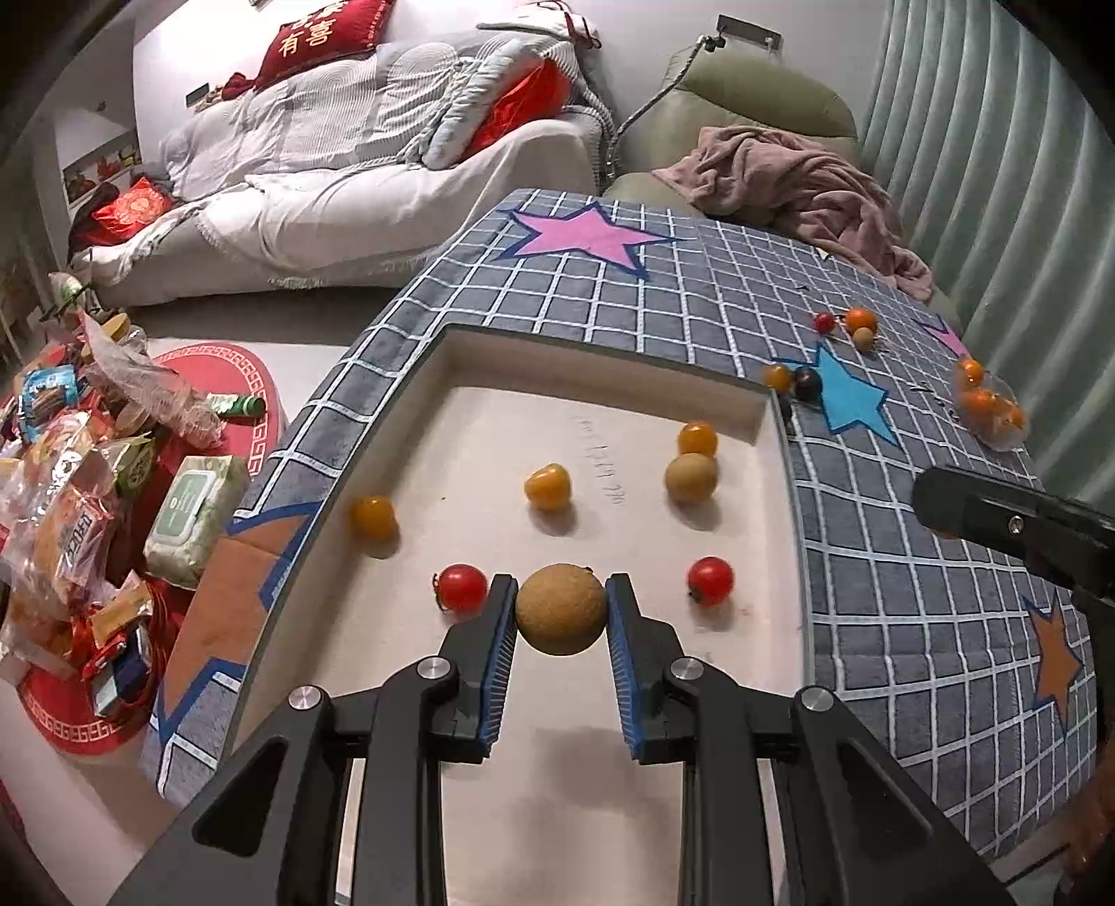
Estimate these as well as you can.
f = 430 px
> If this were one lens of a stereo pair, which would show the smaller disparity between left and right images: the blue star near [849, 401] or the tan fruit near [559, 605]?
the blue star
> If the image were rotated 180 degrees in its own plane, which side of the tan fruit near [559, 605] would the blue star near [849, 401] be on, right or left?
left
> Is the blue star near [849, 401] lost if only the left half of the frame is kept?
yes
